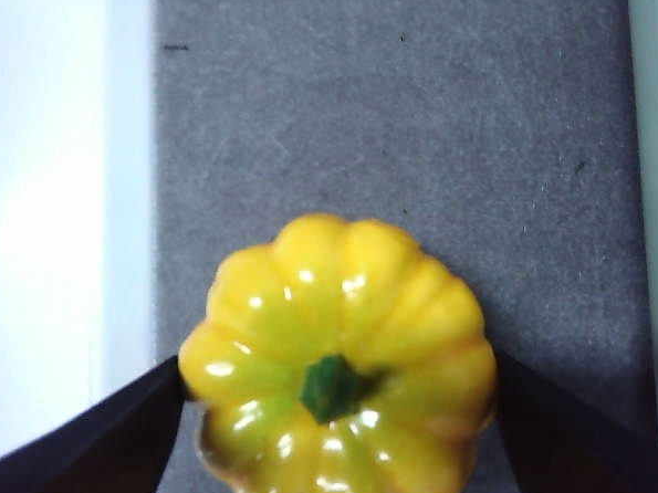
more distant of point (x=645, y=359) / point (x=175, y=391)	Point (x=645, y=359)
range to point (x=406, y=404)	0.100 m
distant one of point (x=398, y=202), point (x=382, y=335)	Point (x=398, y=202)
camera range to point (x=286, y=464)	0.098 m
